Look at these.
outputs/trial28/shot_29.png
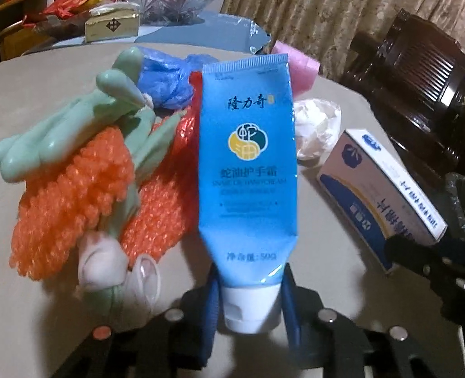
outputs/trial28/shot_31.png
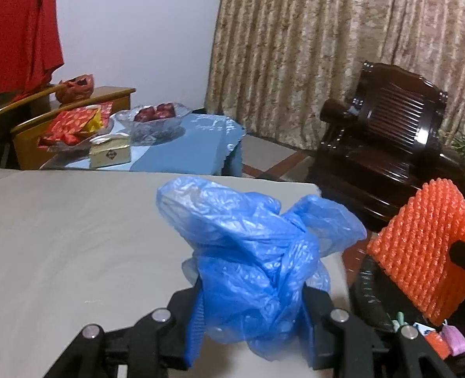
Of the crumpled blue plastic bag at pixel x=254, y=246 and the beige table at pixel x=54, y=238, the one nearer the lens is the crumpled blue plastic bag.
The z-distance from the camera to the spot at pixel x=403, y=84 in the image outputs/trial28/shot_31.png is 1339 mm.
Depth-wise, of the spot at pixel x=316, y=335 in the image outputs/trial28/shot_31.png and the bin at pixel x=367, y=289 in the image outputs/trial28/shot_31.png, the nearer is the spot at pixel x=316, y=335 in the image outputs/trial28/shot_31.png.
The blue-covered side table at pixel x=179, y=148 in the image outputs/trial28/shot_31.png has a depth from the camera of 724 mm.
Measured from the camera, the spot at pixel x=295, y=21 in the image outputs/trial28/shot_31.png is 1770 mm away.
